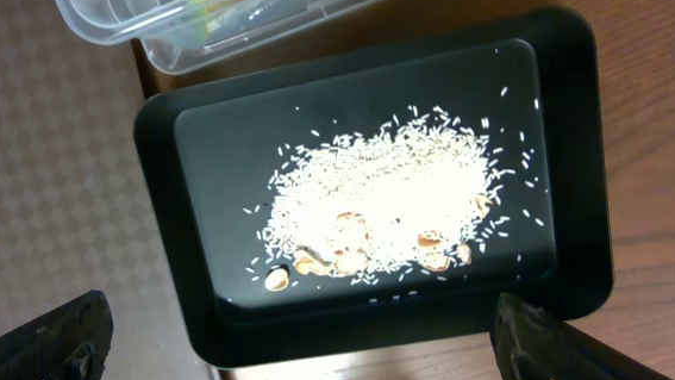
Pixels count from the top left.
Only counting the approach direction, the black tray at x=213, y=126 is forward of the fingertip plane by 190 mm.
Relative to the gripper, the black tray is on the left.
